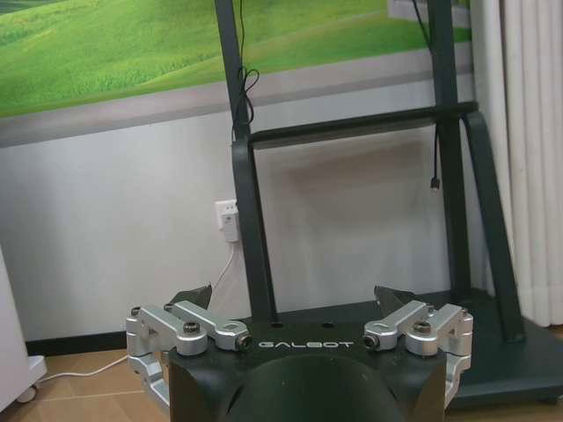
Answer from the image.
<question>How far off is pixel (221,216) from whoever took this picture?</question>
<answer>That's 103.4 cm.</answer>
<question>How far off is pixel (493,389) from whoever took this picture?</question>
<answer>That's 60.9 cm.</answer>
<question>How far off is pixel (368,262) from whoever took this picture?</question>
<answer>That's 104.8 cm.</answer>
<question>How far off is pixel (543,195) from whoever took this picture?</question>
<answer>That's 84.3 cm.</answer>
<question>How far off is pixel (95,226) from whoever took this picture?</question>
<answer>That's 107.6 cm.</answer>
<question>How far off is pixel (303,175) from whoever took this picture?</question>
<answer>That's 101.8 cm.</answer>
